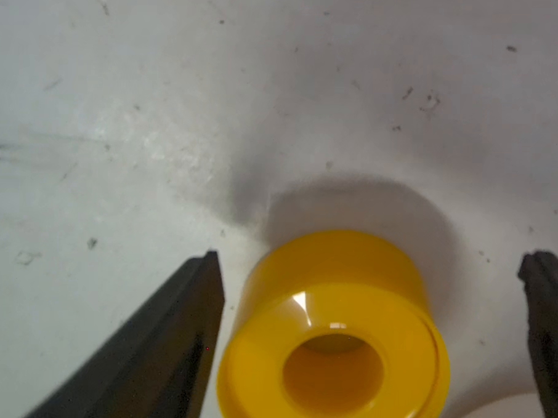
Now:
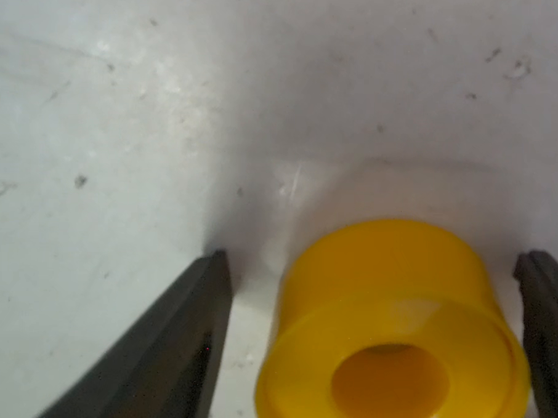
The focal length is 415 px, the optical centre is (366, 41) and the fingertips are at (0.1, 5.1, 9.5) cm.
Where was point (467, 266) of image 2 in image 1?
[400, 265]
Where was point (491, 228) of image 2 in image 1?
[434, 234]
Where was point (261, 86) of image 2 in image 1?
[228, 144]
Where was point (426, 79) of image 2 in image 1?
[358, 120]
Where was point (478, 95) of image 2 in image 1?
[401, 126]
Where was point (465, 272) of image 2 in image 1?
[398, 270]
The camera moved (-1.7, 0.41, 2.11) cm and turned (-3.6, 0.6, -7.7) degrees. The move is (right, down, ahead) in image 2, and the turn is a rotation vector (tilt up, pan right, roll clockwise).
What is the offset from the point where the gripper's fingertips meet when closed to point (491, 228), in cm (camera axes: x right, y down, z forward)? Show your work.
In image 1: (434, 234)
Lens distortion: small
With the camera's turn undone = (434, 234) rotated by (3.6, -0.6, 7.7) degrees = (404, 210)
Disparity in x = 404 - 491 = -87 px
Pixels from centre = 404 - 366 = 38 px
Depth = (focal length * move right - pixels from centre * move ahead) / disparity = (415 * (-1.7) - 38 * 2.11) / (-87) = (-705.5 - 80.18) / (-87) = -785.68 / (-87) = 9.0 cm
Right of the camera ≈ 2.7 cm
Down from the camera ≈ 3.8 cm
From the fingertips = (right, down, depth) - fingertips = (2.7, 3.8, 9.0) - (0.1, 5.1, 9.5) = (2.6, -1.3, -0.5) cm
Is that point where the fingertips would close? maybe
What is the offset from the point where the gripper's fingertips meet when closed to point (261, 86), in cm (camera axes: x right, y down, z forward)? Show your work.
In image 1: (228, 144)
Lens distortion: small
With the camera's turn undone = (228, 144) rotated by (3.6, -0.6, 7.7) degrees = (214, 98)
Disparity in x = 214 - 261 = -47 px
Pixels from centre = 214 - 366 = -152 px
Depth = (focal length * move right - pixels from centre * move ahead) / disparity = (415 * (-1.7) - (-152) * 2.11) / (-47) = (-705.5 - (-320.72)) / (-47) = -384.78 / (-47) = 8.2 cm
Right of the camera = (x - centre x) * depth / focal length = (261 - 366) * 8.2 / 415 = -2.1 cm
Down from the camera = (y - centre y) * depth / focal length = (86 - 41) * 8.2 / 415 = 0.9 cm
From the fingertips = (right, down, depth) - fingertips = (-2.1, 0.9, 8.2) - (0.1, 5.1, 9.5) = (-2.2, -4.2, -1.3) cm
Is that point where the fingertips would close? no
